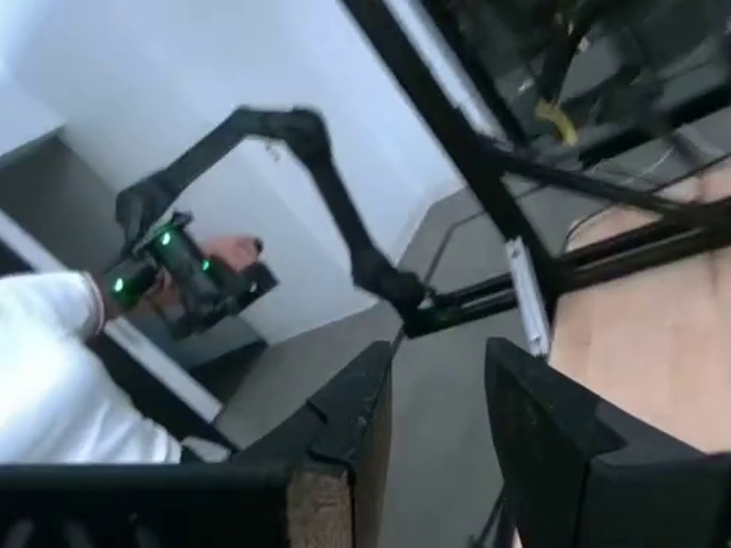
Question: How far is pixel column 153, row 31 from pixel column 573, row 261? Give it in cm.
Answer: about 261.1 cm

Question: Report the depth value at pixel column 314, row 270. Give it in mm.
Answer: about 3193 mm

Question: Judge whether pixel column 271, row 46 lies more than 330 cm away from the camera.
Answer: no

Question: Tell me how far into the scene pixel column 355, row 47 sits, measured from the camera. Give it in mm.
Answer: about 2329 mm

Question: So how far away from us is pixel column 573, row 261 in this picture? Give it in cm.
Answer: about 67.6 cm

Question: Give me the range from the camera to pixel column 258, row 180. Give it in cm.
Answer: about 291.6 cm

